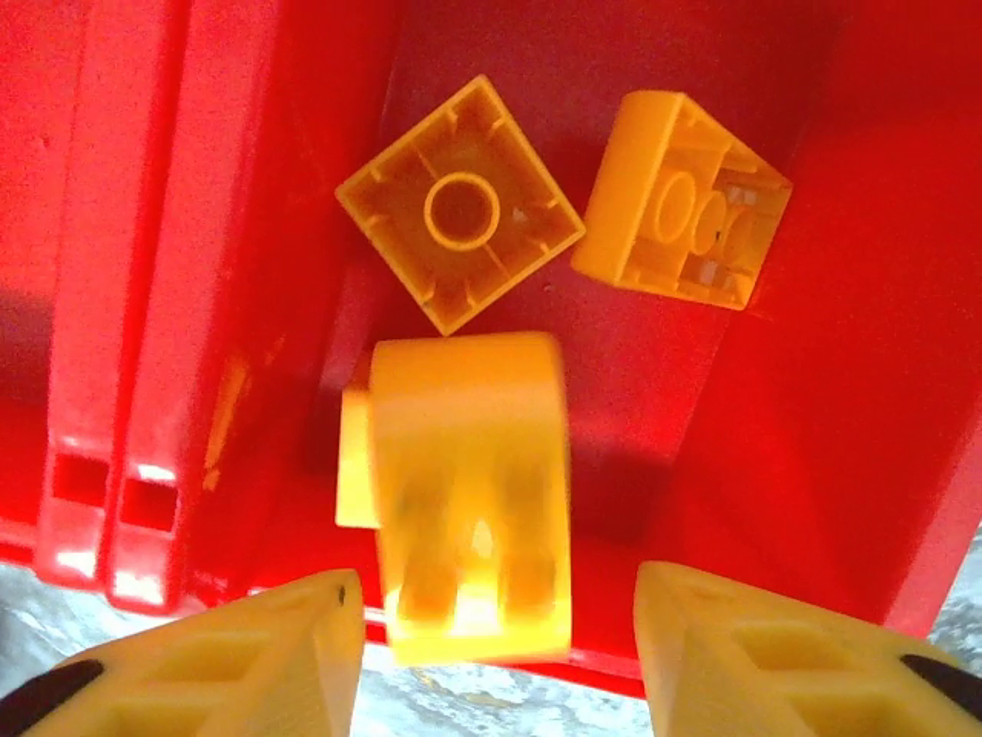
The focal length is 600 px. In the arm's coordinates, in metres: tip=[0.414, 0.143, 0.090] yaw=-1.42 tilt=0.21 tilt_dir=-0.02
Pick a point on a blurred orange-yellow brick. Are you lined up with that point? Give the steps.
Blurred orange-yellow brick: pixel (462, 492)
Going straight down, the gripper lands at: (496, 559)
Error right in the image ≈ -0.005 m
Error up in the image ≈ 0.012 m
Image right, in the arm's axes = (cos(yaw), sin(yaw)) = (cos(-1.42), sin(-1.42)) = (0.150, -0.989)
Image up, in the arm's axes = (-sin(yaw), cos(yaw)) = (0.989, 0.150)
Move = error right · image right + error up · image up = -0.005 · (0.150, -0.989) + 0.012 · (0.989, 0.150) = (0.011, 0.007) m
Goal = tip + move = (0.414, 0.143) + (0.011, 0.007) = (0.425, 0.150) m
Length of the move = √(0.011² + 0.007²) = 0.013 m
Lined up (within 0.02 m)? 0.013 < 0.02, so yes
